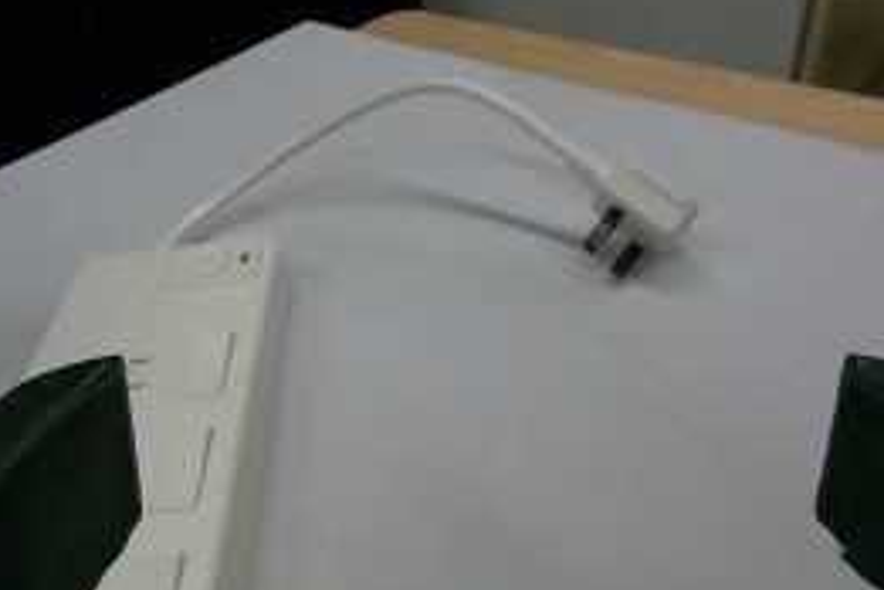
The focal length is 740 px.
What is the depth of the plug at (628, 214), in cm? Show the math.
Real span: about 3.5 cm
Edges: (597, 189), (670, 249)
Apparent span = sqrt((670 - 597)^2 + (249 - 189)^2) = 94 px
Depth = focal length * real span / apparent span = 740 * 3.5 / 94 = 27.6 cm
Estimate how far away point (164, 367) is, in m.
0.250
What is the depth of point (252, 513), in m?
0.223
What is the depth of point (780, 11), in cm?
125.9
